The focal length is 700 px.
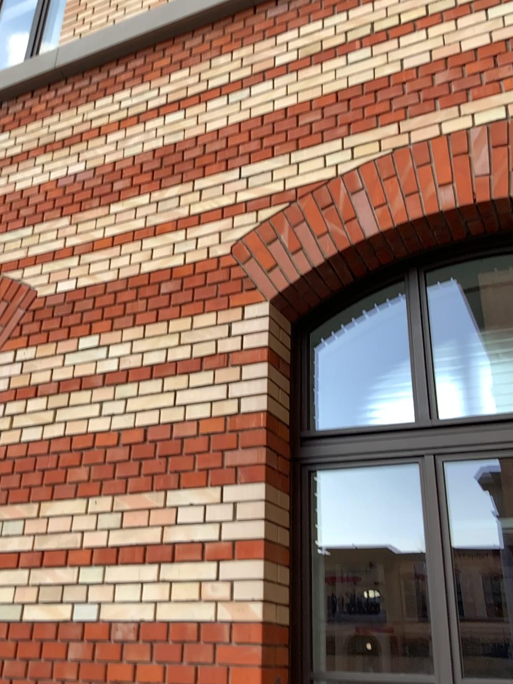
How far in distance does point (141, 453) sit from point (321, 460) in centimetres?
76

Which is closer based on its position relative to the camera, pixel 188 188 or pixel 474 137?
pixel 474 137

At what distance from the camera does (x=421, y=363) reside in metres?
2.95

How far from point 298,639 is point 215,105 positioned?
2578 millimetres

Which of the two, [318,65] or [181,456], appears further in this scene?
[318,65]

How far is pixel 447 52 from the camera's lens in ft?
10.2

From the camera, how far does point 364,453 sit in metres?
2.88

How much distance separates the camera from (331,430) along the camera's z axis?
9.92 feet

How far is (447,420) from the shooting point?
2.78 meters

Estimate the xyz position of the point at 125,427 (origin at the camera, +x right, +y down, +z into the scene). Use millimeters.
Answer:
(-573, 372, 3091)

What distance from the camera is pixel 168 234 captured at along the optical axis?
3.44 metres

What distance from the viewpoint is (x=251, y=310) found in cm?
302

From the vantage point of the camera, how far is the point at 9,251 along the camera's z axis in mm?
3921

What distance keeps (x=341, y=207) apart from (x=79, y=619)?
79.2 inches

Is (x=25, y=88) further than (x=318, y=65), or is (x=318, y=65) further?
(x=25, y=88)

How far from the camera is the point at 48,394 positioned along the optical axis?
3.37 m

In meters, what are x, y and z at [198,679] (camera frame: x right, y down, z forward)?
(-0.20, 1.19, 2.53)

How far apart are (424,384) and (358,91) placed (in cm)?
140

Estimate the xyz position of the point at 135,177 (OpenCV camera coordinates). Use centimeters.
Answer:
(-64, -87, 371)

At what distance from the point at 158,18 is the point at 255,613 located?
3.28m

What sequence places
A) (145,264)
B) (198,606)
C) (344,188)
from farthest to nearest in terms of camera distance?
(145,264), (344,188), (198,606)

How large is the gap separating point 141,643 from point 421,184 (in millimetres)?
2119

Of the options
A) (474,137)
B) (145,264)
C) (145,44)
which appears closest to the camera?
(474,137)
